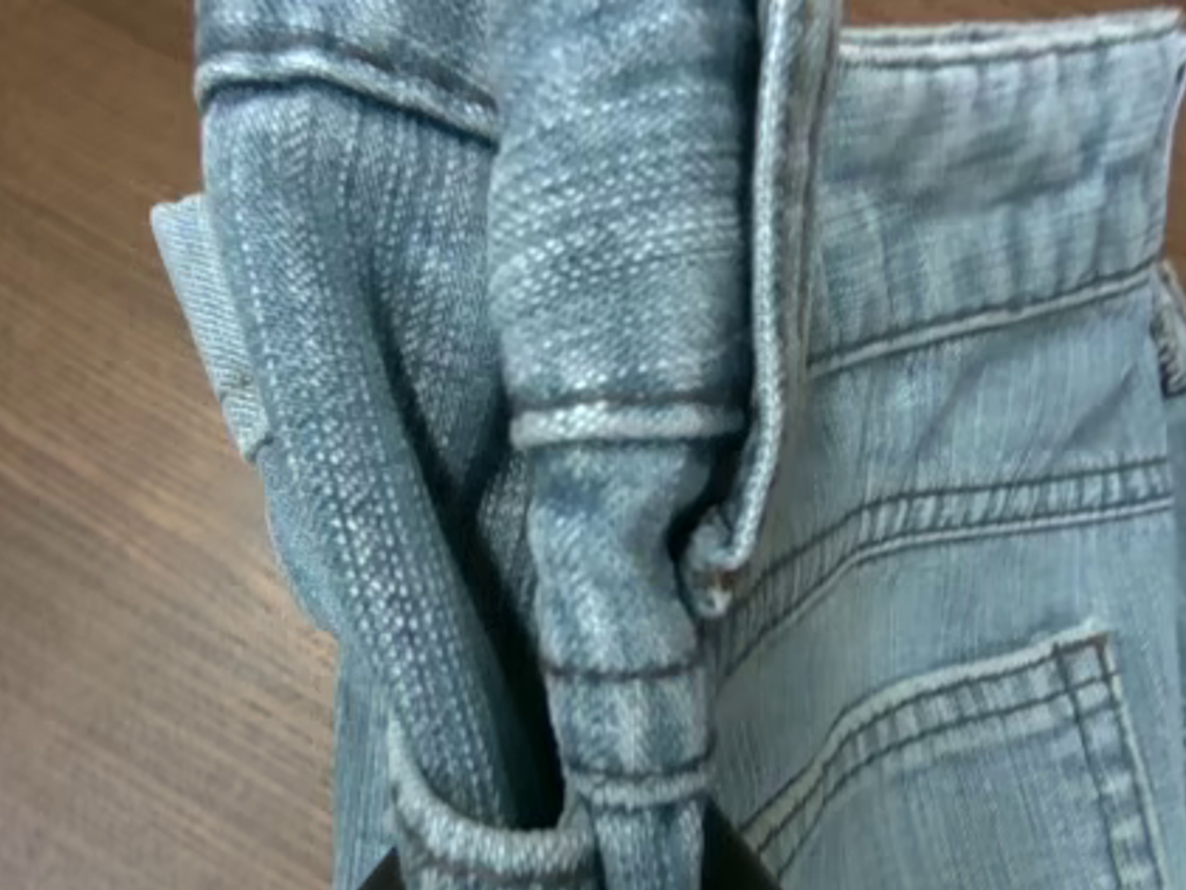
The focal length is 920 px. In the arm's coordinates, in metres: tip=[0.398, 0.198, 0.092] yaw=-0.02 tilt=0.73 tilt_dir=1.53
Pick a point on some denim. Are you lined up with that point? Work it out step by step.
Denim: pixel (702, 350)
Going straight down, the gripper lands at: (571, 833)
Gap right in the picture ≈ 0.011 m
Gap up in the picture ≈ 0.043 m
Picture right, in the arm's axes = (cos(yaw), sin(yaw)) = (cos(-0.02), sin(-0.02)) = (1.000, -0.020)
Picture up, in the arm's axes = (-sin(yaw), cos(yaw)) = (0.020, 1.000)
Move = gap right * picture right + gap up * picture up = 0.011 * (1.000, -0.020) + 0.043 * (0.020, 1.000) = (0.012, 0.043) m
New position = tip + move = (0.398, 0.198) + (0.012, 0.043) = (0.410, 0.241) m
Distance to move = sqrt(0.012^2 + 0.043^2) = 0.045 m
Lined up (within 0.02 m)? 0.045 >= 0.02, so no
